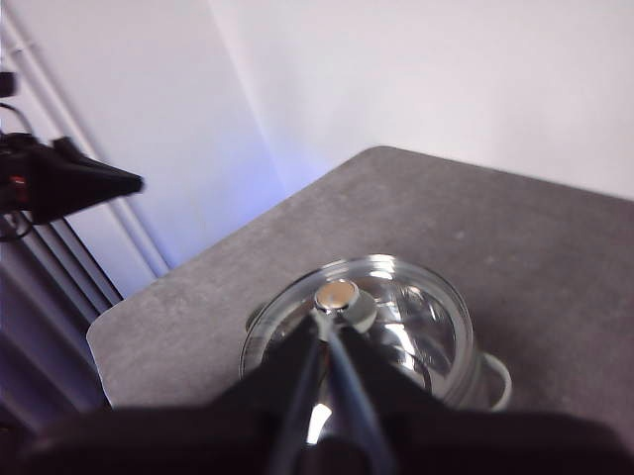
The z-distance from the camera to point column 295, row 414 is 84 millimetres.
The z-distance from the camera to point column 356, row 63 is 1025 millimetres.
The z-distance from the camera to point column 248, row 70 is 1431 millimetres.
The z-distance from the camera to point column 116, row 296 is 1464 millimetres.
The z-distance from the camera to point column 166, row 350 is 723 millimetres.
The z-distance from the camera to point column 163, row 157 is 1420 millimetres.
